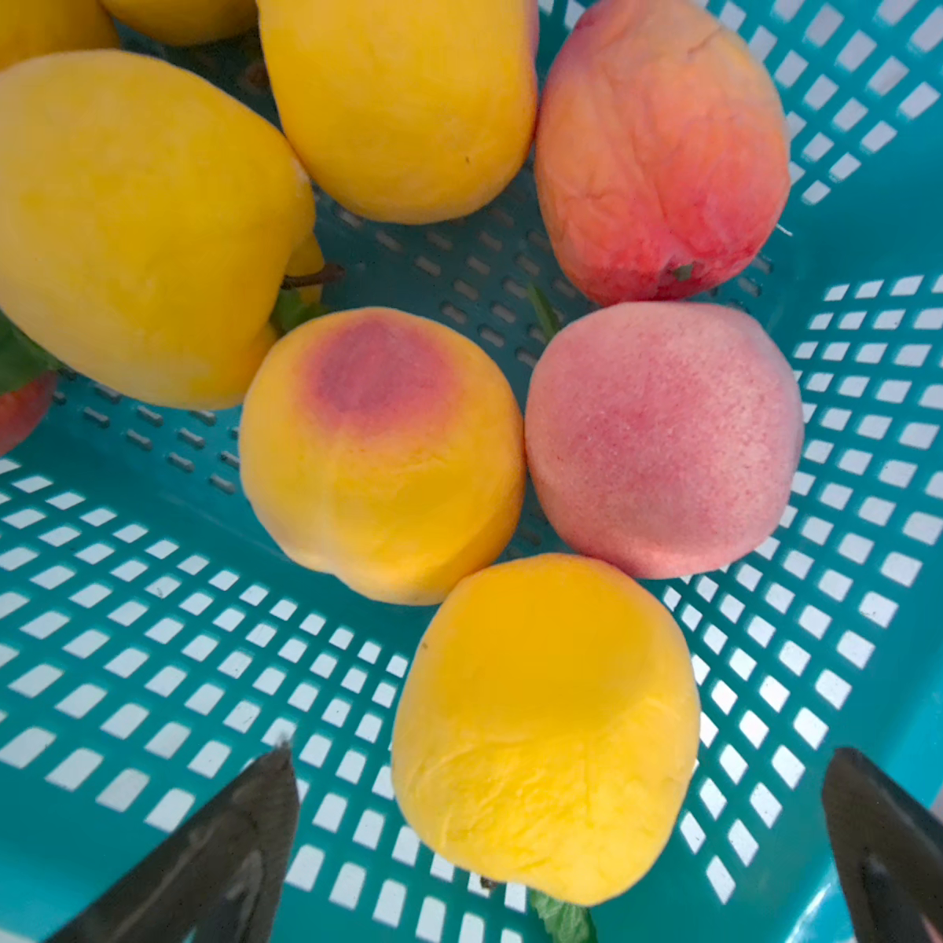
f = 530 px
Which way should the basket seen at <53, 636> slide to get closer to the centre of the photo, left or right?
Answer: right
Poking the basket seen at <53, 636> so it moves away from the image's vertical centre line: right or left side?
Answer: right
